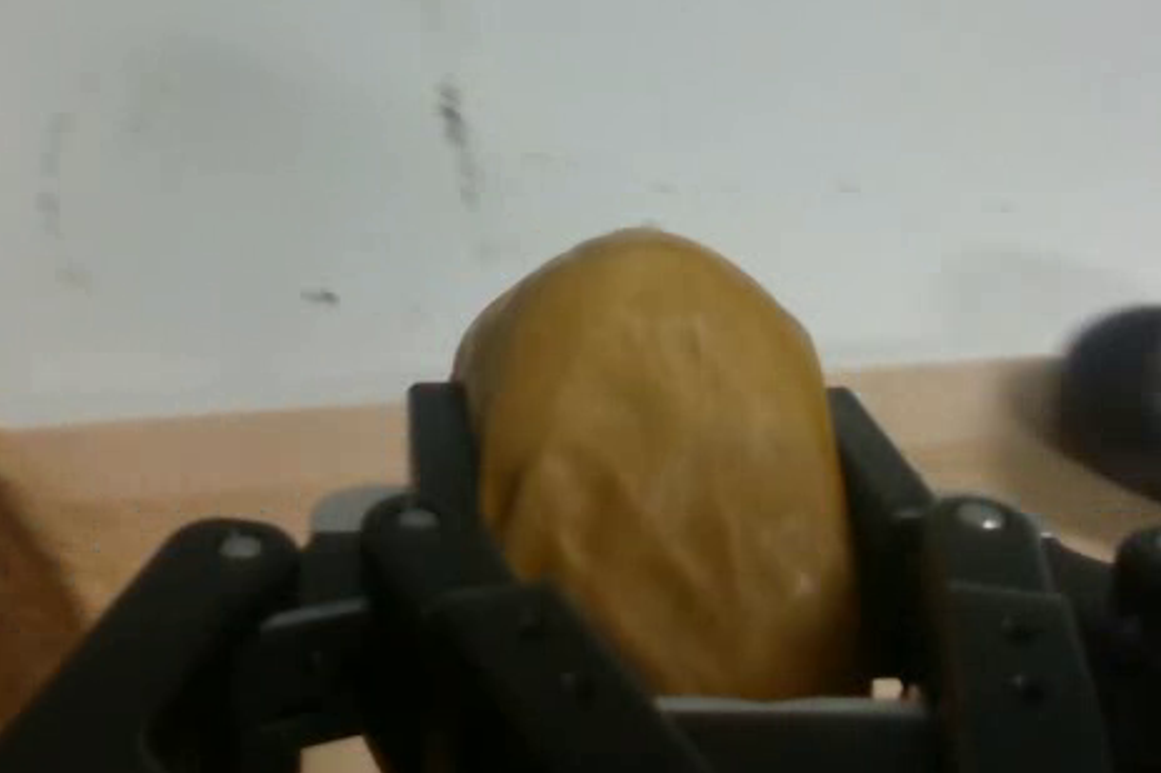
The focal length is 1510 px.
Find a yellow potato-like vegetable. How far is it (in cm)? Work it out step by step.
Position in the image: (661, 479)
Endpoints: (485, 506), (832, 443)
Apparent span = √((832 - 485)² + (506 - 443)²) = 353 px
Physical span ≈ 3.7 cm
Depth = focal length · physical span / apparent span = 1510 · 3.7 / 353 = 15.8 cm
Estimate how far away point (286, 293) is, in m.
0.415
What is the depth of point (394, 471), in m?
0.373
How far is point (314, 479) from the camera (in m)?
0.375
